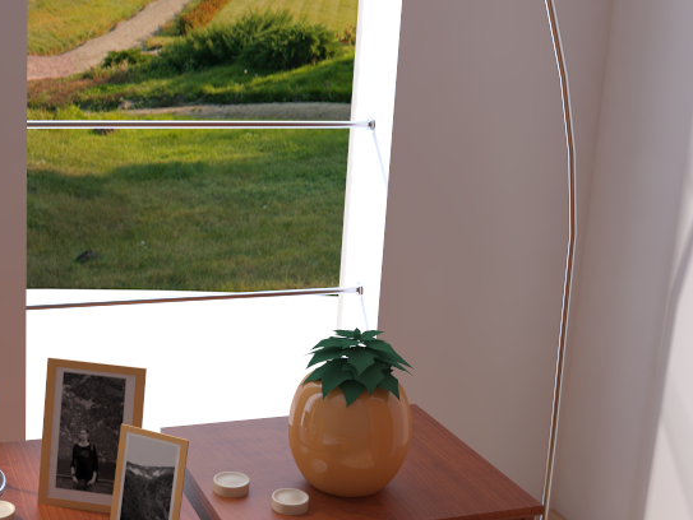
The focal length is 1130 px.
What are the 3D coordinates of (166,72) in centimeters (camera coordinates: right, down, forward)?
(-62, -65, 386)

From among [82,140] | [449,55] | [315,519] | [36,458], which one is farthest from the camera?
[82,140]

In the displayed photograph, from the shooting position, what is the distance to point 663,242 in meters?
2.17

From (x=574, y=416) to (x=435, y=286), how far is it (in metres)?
0.45

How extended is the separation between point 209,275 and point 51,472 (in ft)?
8.62

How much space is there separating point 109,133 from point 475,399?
1.99 m

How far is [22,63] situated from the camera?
1828 mm

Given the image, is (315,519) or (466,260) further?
(466,260)

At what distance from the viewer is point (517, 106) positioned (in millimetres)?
2240

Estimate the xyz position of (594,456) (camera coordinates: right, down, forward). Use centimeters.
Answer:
(51, 41, 240)

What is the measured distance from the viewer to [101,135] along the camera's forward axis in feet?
12.7

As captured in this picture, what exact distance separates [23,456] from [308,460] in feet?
1.35

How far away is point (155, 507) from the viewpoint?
138 cm

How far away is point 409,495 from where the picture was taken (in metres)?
1.58

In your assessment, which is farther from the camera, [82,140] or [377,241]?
[82,140]

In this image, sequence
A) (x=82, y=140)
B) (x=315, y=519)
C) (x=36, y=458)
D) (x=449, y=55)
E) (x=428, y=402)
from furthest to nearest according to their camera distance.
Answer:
(x=82, y=140) > (x=428, y=402) > (x=449, y=55) > (x=36, y=458) > (x=315, y=519)

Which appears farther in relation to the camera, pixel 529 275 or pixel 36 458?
pixel 529 275

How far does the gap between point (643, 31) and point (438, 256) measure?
58 centimetres

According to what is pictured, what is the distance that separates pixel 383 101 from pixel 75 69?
194 cm

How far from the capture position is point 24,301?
6.34 feet

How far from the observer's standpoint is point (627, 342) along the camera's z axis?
2283 millimetres

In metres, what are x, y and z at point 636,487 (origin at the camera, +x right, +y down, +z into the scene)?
(0.56, 0.44, 2.28)

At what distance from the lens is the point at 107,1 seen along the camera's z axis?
3.76m
